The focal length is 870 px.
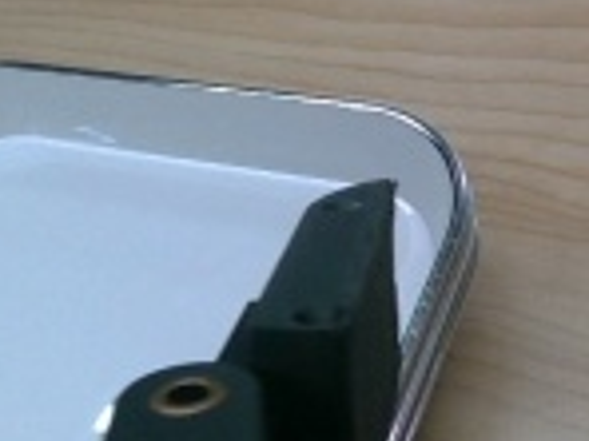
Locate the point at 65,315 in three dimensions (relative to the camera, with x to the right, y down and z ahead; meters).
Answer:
(-0.047, 0.020, 0.201)

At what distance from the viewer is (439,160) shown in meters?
0.16

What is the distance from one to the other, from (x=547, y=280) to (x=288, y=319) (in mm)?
110

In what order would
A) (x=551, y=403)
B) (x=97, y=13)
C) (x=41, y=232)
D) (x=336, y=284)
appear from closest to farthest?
1. (x=336, y=284)
2. (x=551, y=403)
3. (x=41, y=232)
4. (x=97, y=13)

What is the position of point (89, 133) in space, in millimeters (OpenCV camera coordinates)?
(-49, -22, 230)

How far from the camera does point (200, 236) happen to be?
0.20 meters

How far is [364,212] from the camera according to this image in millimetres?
95

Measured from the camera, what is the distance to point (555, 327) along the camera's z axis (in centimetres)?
16.5

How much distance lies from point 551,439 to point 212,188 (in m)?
0.10

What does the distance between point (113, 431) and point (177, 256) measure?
135mm

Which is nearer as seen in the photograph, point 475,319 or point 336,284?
point 336,284

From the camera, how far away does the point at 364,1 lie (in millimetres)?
252

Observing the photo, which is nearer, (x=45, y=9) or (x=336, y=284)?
(x=336, y=284)

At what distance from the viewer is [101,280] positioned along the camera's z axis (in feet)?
0.67

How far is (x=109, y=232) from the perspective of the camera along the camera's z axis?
0.21m

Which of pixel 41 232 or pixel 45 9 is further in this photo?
pixel 45 9

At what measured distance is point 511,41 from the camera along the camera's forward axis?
0.728 feet

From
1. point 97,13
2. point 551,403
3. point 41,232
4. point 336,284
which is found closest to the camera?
point 336,284

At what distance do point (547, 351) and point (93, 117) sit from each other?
0.412 ft

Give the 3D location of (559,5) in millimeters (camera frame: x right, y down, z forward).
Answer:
(72, -59, 225)

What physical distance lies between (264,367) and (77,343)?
0.418 ft

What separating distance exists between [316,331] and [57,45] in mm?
230

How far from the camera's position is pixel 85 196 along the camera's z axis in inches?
8.82
